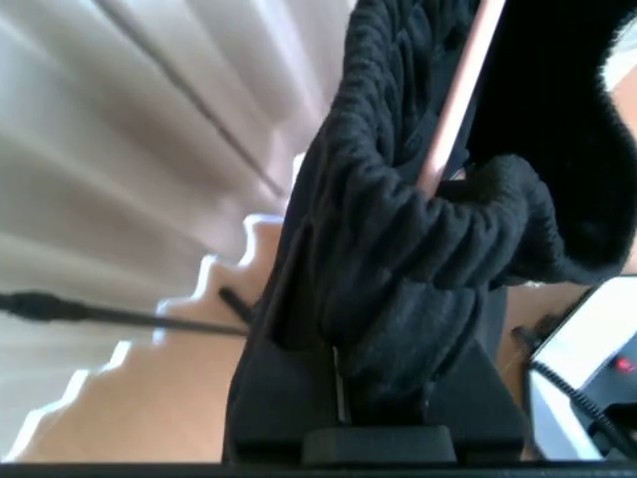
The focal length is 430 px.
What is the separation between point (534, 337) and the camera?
965 millimetres

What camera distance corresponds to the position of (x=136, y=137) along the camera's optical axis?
0.820m

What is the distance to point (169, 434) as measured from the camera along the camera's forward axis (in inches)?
50.76

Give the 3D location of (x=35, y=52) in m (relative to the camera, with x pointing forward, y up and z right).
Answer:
(0.601, 0.262, -0.397)

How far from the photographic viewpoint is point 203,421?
127.1 cm

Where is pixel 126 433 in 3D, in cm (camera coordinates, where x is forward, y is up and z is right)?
(132.5, -60.1, -59.2)

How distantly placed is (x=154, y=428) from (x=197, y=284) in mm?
450

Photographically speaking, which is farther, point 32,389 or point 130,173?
point 32,389

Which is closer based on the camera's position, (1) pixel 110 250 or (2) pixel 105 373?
(1) pixel 110 250

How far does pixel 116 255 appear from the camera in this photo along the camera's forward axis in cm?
101.2

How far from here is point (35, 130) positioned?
682mm

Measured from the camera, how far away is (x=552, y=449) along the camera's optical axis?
870mm

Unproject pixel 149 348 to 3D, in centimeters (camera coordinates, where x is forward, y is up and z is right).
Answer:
(137.9, -35.0, -54.1)

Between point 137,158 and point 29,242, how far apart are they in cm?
25.8

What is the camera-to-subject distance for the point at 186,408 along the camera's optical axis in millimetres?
1297

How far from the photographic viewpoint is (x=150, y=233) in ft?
3.400

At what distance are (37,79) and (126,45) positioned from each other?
0.140 meters

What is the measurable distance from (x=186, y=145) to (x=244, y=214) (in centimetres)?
37.6

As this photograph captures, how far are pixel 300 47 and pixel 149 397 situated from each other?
1106 mm

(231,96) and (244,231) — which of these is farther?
(244,231)

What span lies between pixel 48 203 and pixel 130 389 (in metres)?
0.788
